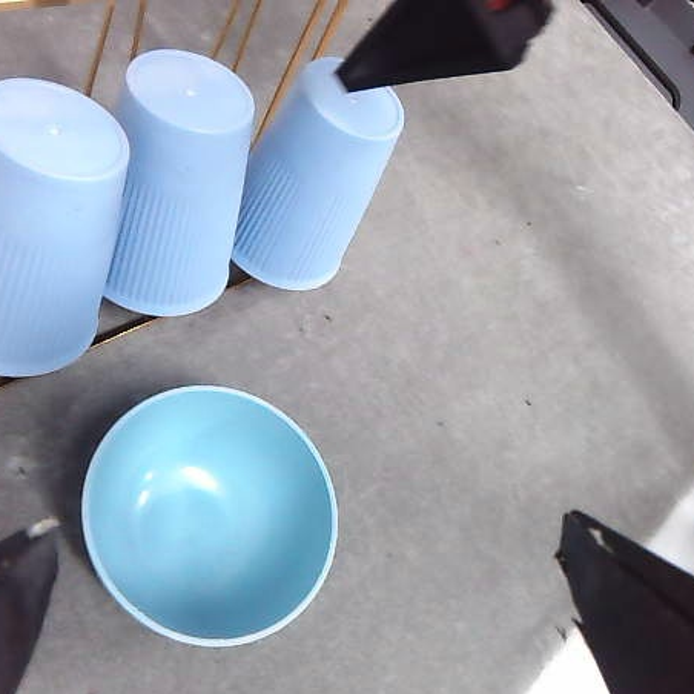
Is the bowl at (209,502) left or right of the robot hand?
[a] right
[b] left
b
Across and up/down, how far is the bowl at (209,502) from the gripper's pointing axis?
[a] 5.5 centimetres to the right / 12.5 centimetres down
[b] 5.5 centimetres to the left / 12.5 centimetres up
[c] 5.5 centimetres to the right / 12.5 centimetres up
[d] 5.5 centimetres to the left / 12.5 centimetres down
d
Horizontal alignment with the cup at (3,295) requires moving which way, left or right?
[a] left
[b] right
a
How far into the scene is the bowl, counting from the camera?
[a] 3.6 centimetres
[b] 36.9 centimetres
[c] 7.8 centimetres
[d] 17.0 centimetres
b
